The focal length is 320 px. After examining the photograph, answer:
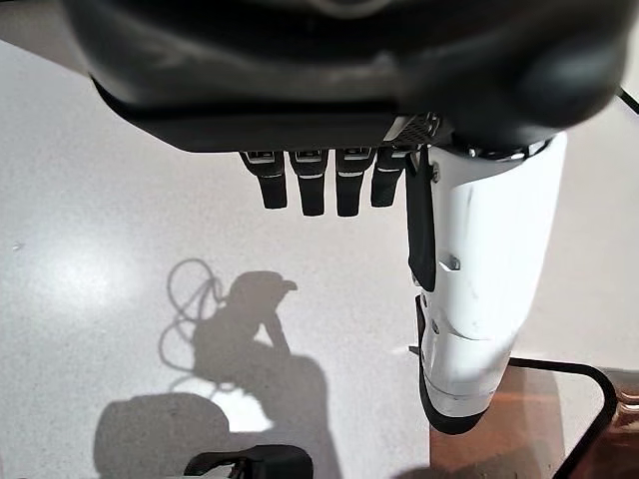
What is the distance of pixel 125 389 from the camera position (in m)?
0.480

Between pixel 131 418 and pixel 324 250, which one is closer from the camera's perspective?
pixel 131 418

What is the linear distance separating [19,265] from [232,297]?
0.333 meters

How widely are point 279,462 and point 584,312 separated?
714mm

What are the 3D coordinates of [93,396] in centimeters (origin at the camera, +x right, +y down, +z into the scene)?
(-34.3, 23.4, 46.9)

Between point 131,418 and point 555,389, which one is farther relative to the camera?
point 555,389

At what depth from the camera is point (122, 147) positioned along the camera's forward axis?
622mm

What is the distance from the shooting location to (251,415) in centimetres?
50.3

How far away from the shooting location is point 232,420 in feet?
1.624

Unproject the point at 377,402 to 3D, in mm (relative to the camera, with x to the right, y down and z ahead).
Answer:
(83, 284, 553)

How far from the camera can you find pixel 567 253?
30.70 inches

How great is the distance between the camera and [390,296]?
2.066ft

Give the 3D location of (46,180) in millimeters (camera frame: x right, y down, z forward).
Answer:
(-500, -99, 569)

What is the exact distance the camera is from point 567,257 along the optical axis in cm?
77.6

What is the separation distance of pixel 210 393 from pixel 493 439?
1.568ft

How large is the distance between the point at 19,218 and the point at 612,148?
1479 millimetres

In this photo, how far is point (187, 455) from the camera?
0.465m

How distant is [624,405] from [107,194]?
753 millimetres

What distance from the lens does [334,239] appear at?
25.50 inches

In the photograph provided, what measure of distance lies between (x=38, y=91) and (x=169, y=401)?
2.103 feet
